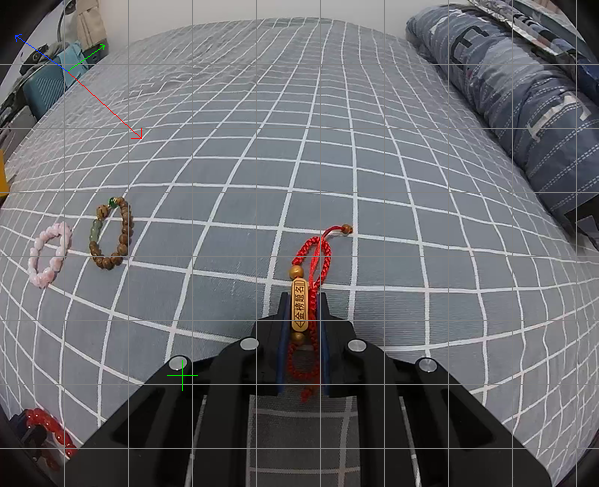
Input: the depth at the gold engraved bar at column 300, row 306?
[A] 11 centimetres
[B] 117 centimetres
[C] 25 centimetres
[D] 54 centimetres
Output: [A] 11 centimetres
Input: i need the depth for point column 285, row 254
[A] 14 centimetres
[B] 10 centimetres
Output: [A] 14 centimetres
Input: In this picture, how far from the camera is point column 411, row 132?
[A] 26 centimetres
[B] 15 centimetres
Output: [A] 26 centimetres
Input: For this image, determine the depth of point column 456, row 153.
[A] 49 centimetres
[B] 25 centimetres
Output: [B] 25 centimetres
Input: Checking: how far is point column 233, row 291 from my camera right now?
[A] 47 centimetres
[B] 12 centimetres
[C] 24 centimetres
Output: [B] 12 centimetres
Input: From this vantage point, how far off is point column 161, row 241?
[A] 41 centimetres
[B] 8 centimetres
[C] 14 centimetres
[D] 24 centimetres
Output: [C] 14 centimetres
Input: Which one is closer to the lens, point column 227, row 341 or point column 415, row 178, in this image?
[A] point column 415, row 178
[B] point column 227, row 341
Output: [B] point column 227, row 341
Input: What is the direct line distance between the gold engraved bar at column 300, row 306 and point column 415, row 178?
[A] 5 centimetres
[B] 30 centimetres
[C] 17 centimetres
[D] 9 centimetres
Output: [C] 17 centimetres
